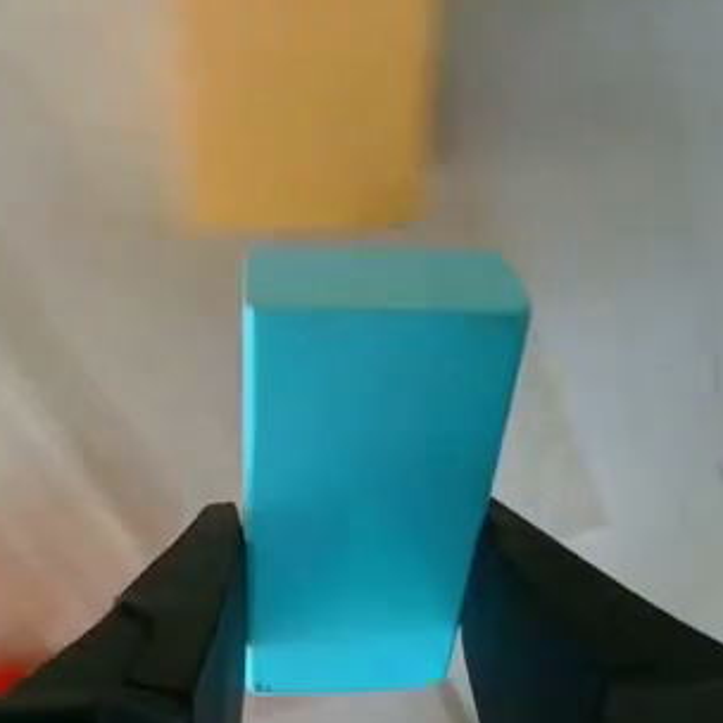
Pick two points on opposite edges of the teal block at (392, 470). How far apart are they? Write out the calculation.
Physical size ≈ 2.8 cm
Opposite edges: (246, 470), (493, 470)
Apparent size = 493 - 246 = 247 px
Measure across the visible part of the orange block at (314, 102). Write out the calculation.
Physical size ≈ 2.9 cm
Opposite edges: (181, 102), (431, 102)
Apparent size = 431 - 181 = 250 px
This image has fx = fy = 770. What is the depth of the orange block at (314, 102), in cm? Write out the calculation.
Distance = focal length × physical size / apparent size = 770 × 2.9 / 250 = 8.9 cm
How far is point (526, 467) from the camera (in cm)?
14.8
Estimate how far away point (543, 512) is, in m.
0.152
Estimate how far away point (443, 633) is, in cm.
10.1
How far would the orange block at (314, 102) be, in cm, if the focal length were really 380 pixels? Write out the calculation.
Distance = focal length × physical size / apparent size = 380 × 2.9 / 250 = 4.4 cm
